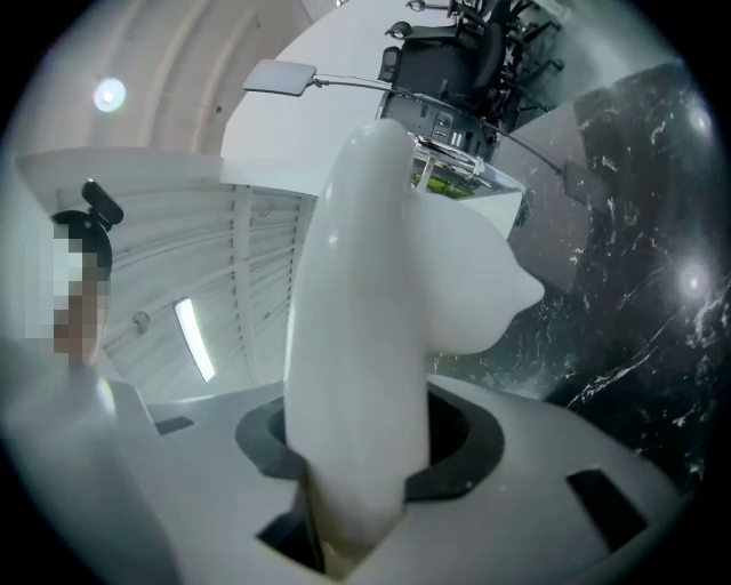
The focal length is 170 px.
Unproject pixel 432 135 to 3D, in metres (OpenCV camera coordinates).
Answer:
(0.475, -1.132, 0.979)

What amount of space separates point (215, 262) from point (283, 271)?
1.786m

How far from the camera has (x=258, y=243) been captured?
2476mm

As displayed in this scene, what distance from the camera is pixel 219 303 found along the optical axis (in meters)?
1.966

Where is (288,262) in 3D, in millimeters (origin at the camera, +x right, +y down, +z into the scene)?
(-1768, -588, 3608)

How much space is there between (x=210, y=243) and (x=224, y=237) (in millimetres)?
224

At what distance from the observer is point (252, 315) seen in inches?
108.96

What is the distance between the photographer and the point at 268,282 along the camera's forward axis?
10.092ft

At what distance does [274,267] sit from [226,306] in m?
1.243

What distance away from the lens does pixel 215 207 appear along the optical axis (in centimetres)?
147.9

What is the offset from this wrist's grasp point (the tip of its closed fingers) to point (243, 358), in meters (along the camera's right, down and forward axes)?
(-2.314, 1.249, 2.584)

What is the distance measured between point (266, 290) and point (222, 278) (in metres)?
1.167

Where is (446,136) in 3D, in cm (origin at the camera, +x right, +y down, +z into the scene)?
(58.0, -113.2, 96.8)

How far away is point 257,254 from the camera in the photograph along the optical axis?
2.527 metres

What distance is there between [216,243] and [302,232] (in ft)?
6.721

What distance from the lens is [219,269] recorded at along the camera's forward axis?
6.043ft

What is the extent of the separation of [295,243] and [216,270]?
6.649ft

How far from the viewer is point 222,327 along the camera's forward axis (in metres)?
2.079

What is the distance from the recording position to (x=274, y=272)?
317.4 centimetres
